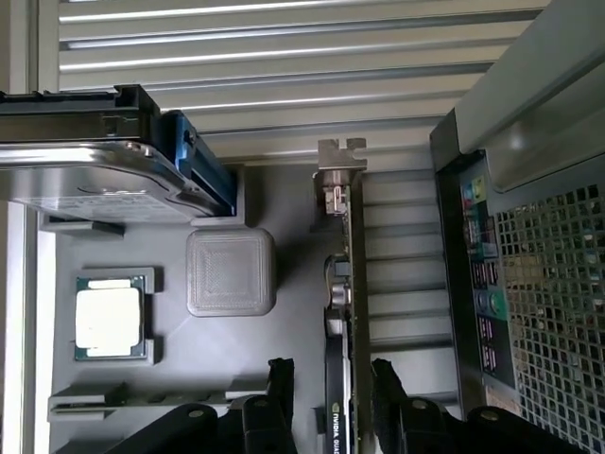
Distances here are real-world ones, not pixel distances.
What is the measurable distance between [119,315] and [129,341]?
0.061ft

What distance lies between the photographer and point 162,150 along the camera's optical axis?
129 mm

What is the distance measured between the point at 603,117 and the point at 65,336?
1.046 ft

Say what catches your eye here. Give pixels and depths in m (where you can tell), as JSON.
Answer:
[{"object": "silver bracket", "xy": [338, 168], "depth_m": 0.147}, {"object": "gpu", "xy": [355, 246]}, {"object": "processor chip", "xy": [110, 319], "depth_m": 0.244}, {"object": "silver hard drive", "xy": [85, 180], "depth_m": 0.141}, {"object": "computer case", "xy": [553, 312], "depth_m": 0.168}]

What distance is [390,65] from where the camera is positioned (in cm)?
28.3

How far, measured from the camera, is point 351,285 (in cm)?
18.3

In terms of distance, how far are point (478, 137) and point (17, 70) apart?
33.6 centimetres

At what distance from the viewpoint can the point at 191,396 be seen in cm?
24.5

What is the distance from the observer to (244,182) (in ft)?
0.75

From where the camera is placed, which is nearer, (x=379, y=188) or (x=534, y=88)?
(x=534, y=88)

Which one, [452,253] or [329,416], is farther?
[452,253]

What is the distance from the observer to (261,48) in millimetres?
286

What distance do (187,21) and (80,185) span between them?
0.659 feet

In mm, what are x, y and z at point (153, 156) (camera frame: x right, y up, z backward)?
(-51, 26, -129)

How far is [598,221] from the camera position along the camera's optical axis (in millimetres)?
137

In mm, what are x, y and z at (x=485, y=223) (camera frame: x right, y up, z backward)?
(111, 5, -224)

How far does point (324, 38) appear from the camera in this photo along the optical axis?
0.29 meters

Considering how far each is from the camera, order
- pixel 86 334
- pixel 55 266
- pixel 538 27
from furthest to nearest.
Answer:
pixel 55 266
pixel 86 334
pixel 538 27
